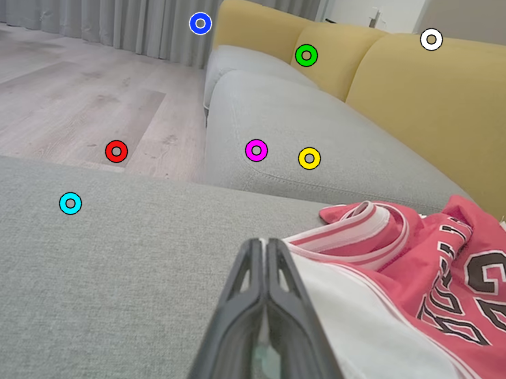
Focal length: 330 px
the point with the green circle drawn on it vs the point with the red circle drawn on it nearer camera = point with the red circle drawn on it
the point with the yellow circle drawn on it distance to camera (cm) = 62.2
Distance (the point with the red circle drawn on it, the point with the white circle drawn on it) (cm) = 118.7
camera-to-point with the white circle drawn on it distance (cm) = 117.3
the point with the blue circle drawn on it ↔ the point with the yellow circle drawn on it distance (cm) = 306.6
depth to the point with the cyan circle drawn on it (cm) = 27.6
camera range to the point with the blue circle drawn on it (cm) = 324.6
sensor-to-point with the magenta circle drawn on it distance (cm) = 63.1
